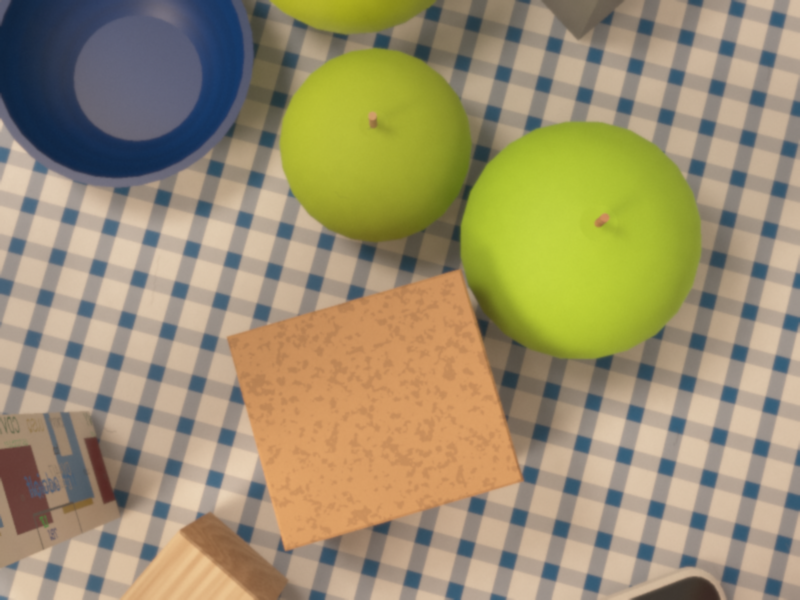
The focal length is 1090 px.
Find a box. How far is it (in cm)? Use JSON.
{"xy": [374, 409], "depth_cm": 31.5}
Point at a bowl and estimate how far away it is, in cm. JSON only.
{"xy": [122, 83], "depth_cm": 38.8}
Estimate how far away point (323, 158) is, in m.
0.335
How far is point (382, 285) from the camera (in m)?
0.386
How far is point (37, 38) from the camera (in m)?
0.379
